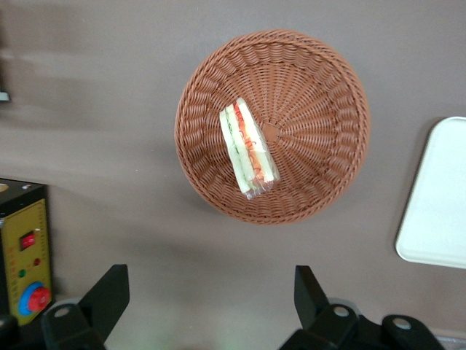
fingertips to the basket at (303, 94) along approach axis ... 30.9 centimeters
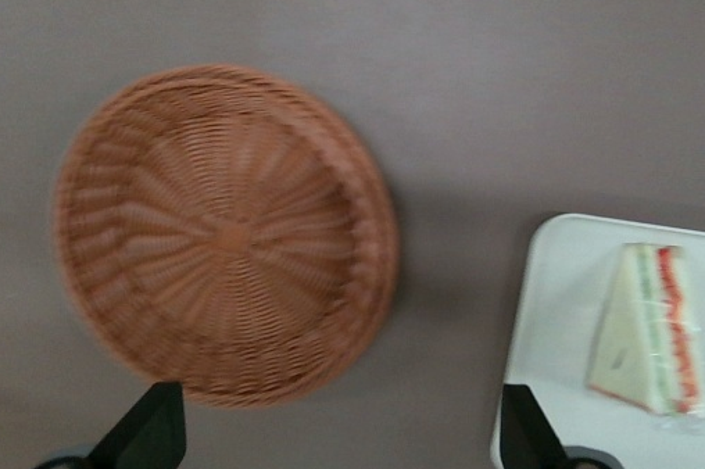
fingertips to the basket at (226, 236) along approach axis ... 32.4 centimeters
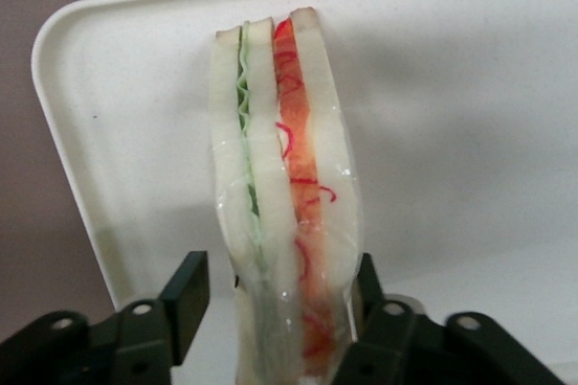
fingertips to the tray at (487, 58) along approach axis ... 4.3 centimeters
